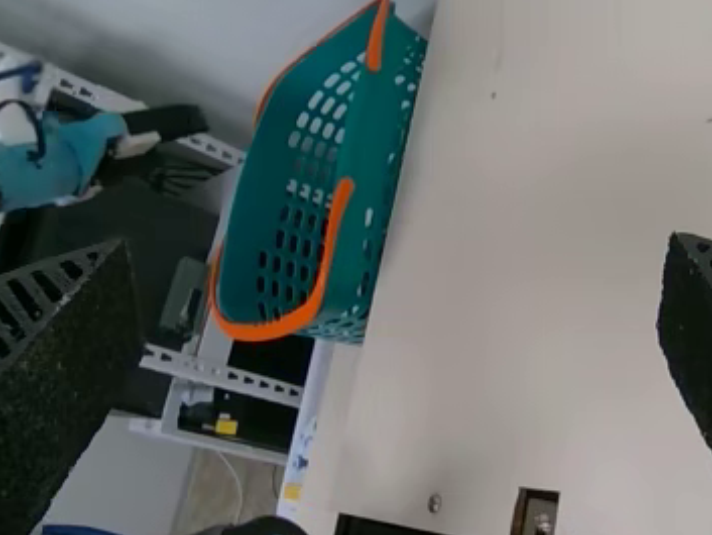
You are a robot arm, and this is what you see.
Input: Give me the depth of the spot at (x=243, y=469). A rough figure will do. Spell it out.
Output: two thousand five hundred sixty-one millimetres
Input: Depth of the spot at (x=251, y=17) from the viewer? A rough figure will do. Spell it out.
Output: one thousand two hundred six millimetres
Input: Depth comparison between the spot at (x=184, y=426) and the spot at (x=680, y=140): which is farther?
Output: the spot at (x=184, y=426)
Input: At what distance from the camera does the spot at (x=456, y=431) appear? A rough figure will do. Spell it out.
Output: six hundred eight millimetres
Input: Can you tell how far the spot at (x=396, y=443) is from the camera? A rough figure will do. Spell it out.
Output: six hundred seventy millimetres
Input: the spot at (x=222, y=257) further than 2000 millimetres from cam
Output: no
